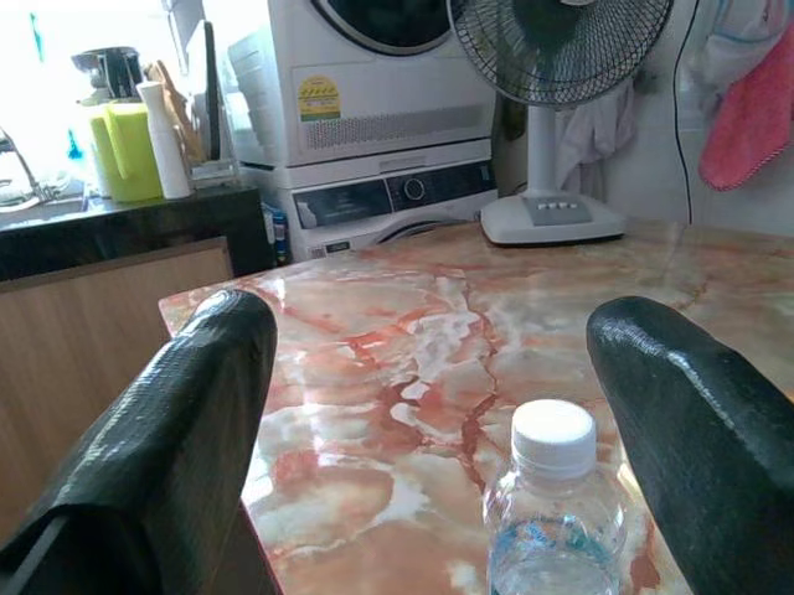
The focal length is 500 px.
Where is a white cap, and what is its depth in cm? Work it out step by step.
Location: (552, 430)
Edge pixels: (511, 440), (596, 440)
Apparent size = 596 - 511 = 85 px
Actual size ≈ 2.9 cm
Depth = focal length · actual size / apparent size = 500 · 2.9 / 85 = 17.1 cm
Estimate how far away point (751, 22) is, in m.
0.801
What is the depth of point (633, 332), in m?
0.089
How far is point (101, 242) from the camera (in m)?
0.996
